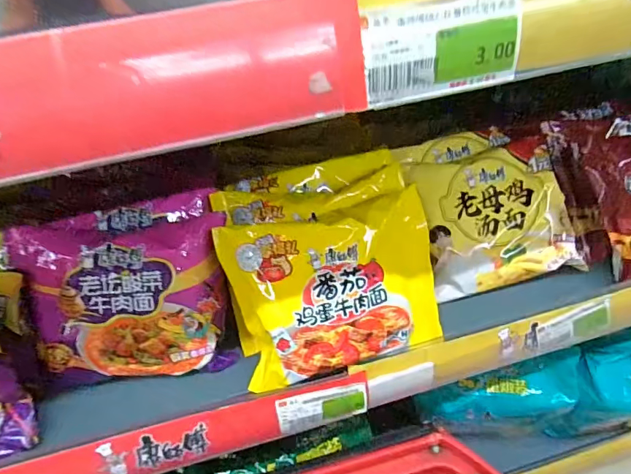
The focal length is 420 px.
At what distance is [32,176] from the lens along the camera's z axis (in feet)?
0.52

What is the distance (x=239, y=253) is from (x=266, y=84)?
180 mm

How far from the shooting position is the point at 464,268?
0.40 metres

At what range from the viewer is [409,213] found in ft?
1.20

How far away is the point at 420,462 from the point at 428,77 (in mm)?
418

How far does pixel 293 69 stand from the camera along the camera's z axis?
170mm

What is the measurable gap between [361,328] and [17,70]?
0.941 feet

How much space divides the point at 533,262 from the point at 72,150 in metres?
0.40

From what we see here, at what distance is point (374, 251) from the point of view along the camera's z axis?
34.6cm

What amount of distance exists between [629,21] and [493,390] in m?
0.45

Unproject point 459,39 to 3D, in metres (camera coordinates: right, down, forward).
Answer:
(0.063, -0.086, 0.183)

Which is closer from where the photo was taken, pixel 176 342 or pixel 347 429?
pixel 176 342

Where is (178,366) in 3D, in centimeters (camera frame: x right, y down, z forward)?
(-12.0, 11.4, 36.2)

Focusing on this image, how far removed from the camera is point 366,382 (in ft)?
1.22

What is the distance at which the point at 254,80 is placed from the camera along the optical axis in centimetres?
17.2

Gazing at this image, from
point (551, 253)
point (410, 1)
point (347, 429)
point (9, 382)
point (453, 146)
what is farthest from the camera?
point (347, 429)

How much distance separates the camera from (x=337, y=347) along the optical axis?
34.9 centimetres

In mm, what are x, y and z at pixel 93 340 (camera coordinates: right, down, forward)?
(-187, 87, 347)

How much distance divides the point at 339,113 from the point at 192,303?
9.05 inches

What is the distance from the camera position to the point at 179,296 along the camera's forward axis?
13.69 inches

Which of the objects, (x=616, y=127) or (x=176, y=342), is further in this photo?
(x=616, y=127)

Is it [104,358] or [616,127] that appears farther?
[616,127]

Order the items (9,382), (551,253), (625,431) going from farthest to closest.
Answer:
1. (625,431)
2. (551,253)
3. (9,382)
